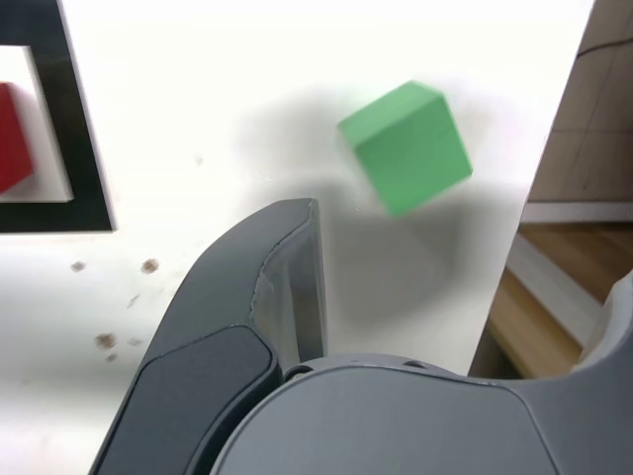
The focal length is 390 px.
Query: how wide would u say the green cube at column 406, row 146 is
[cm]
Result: 4.0 centimetres
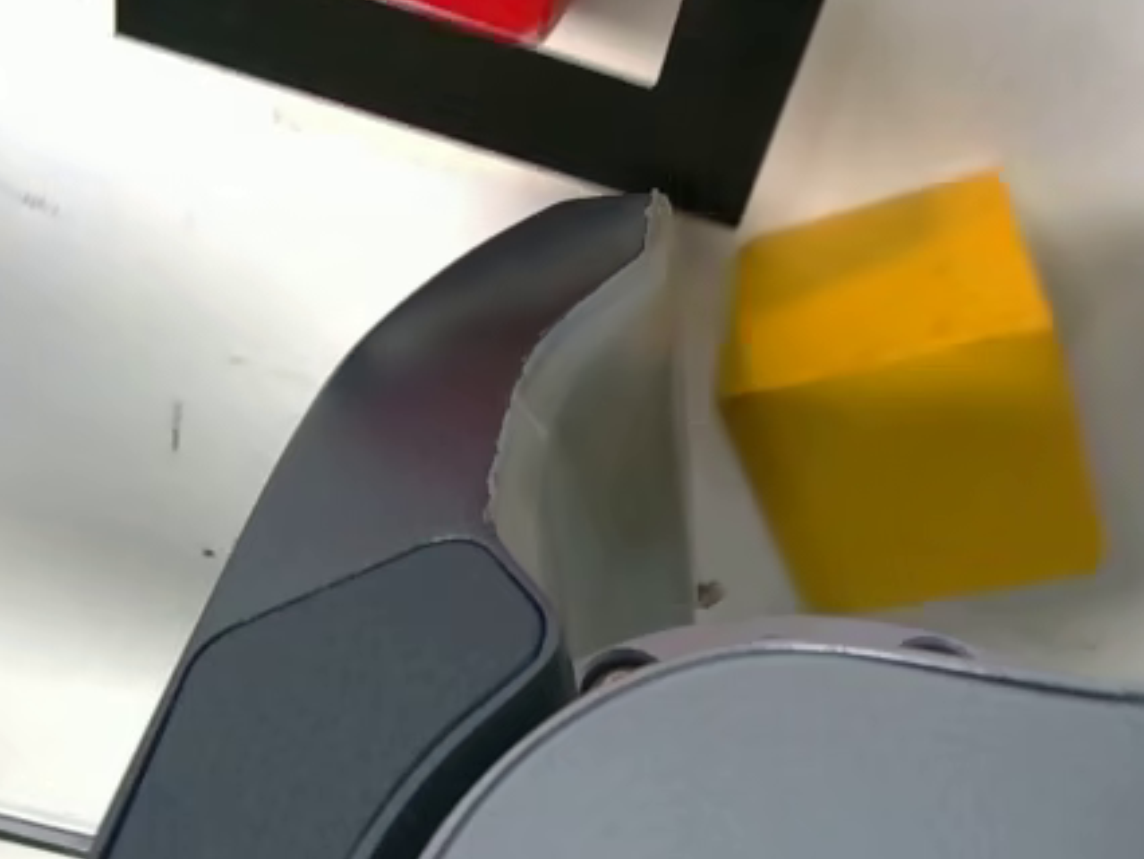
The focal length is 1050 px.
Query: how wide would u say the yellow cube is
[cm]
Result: 3.9 centimetres
